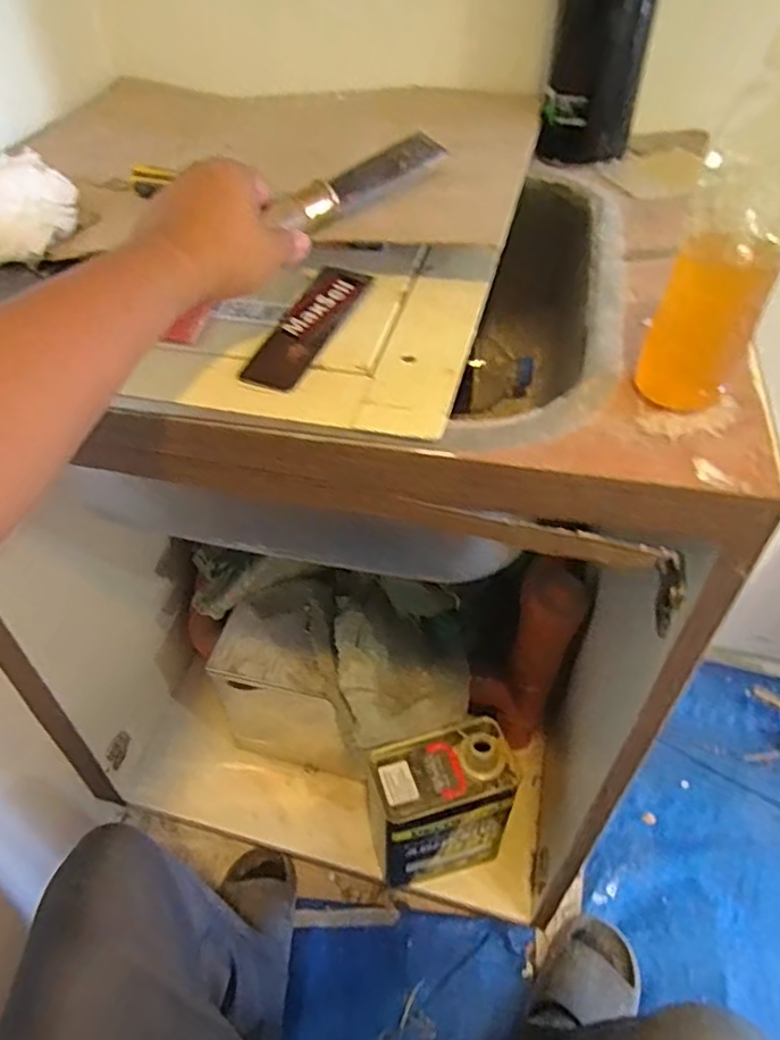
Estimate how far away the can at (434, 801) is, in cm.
87.1
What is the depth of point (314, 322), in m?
0.469
